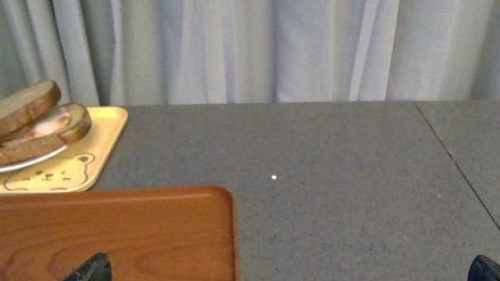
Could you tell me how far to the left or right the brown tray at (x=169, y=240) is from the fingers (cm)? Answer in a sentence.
Measured left/right from the fingertips, the brown tray at (x=169, y=240) sits 9.8cm to the left.
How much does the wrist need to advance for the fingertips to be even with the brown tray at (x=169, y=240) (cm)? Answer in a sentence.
Depth-wise, along the approach, the brown tray at (x=169, y=240) lies in front of the fingers by 27.7cm.
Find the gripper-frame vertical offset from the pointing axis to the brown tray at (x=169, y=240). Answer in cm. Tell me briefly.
It's 21.9cm down.
